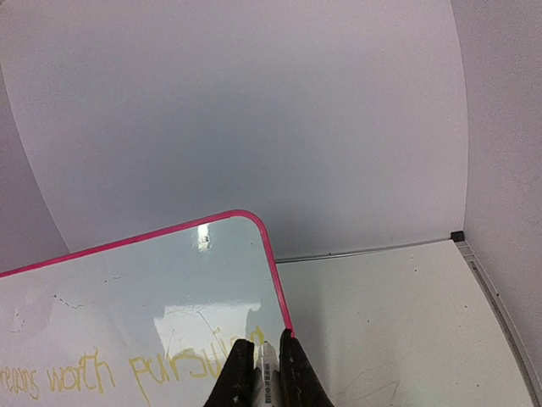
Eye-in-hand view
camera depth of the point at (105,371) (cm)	22.3
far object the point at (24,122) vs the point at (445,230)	point at (24,122)
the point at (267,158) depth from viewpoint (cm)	57.4
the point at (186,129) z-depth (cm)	58.2
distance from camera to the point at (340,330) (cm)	41.8
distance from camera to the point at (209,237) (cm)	24.7
